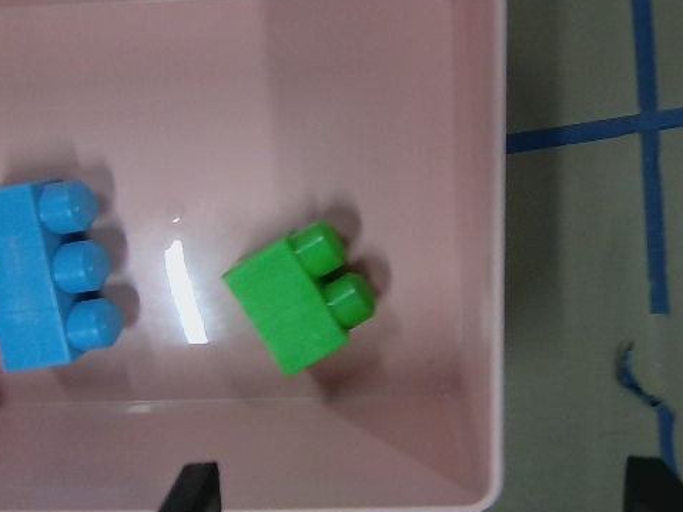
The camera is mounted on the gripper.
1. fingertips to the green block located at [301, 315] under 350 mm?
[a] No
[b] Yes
[b] Yes
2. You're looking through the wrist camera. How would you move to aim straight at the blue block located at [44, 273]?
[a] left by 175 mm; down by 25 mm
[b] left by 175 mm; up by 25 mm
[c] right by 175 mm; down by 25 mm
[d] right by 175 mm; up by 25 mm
[b] left by 175 mm; up by 25 mm
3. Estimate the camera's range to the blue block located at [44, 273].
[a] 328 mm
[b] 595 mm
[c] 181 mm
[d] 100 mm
[a] 328 mm
